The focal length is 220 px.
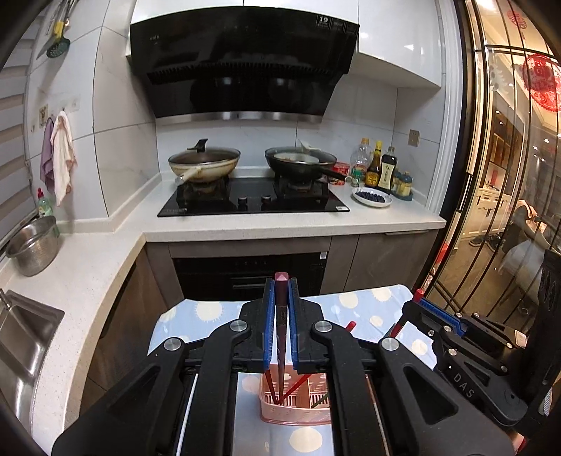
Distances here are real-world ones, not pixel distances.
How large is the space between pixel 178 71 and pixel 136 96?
230mm

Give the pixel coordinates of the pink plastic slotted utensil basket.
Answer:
(298, 414)

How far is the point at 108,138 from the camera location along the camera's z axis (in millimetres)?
529

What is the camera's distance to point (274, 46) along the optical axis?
0.598 m

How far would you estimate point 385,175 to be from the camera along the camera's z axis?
3.362 feet

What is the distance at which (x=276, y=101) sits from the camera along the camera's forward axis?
93.7cm

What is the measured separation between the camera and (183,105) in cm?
85.6

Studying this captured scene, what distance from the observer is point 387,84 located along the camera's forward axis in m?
1.019

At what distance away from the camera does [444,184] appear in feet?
2.748

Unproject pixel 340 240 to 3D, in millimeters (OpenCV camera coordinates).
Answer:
(228, 48, 799)

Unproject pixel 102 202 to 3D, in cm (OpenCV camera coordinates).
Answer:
(-61.9, -8.9, 55.5)

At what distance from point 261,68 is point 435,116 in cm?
90.0

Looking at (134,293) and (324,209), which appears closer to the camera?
(134,293)

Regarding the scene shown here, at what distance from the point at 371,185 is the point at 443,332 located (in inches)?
44.40

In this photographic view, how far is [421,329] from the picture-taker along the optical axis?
0.425 feet

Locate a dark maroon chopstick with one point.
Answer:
[281, 337]

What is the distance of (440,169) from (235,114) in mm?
1081

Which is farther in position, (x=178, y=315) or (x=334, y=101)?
(x=334, y=101)

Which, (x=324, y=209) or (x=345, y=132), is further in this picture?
(x=345, y=132)
